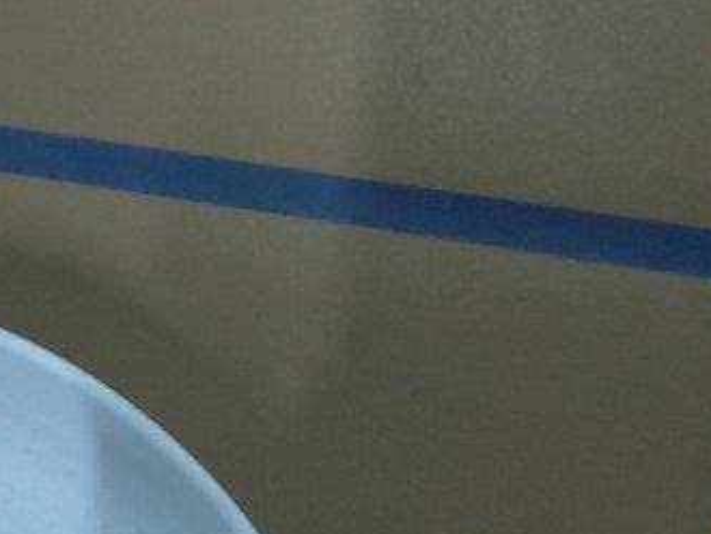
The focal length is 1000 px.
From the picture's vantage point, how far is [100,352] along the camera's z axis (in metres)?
0.208

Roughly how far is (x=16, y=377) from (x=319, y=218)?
68 mm

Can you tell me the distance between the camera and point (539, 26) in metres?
0.210

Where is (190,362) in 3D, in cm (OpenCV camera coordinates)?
(-3.4, 2.0, 20.6)

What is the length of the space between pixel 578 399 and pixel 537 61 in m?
0.070

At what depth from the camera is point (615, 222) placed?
20.3 cm

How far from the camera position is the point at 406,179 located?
8.18 inches

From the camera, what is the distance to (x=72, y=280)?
8.28 inches

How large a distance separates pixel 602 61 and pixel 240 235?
83 millimetres

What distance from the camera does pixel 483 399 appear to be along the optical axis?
201 millimetres

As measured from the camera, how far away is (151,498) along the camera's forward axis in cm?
18.6

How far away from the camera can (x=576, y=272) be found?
0.665ft

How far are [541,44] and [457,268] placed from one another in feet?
0.162

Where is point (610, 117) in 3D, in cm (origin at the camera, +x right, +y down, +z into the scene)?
(5.2, -3.0, 20.6)

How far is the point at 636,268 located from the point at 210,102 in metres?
0.095

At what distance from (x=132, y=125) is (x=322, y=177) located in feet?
0.137

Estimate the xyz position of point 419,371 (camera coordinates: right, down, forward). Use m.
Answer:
(0.013, 0.021, 0.203)

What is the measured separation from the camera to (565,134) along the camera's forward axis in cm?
20.6
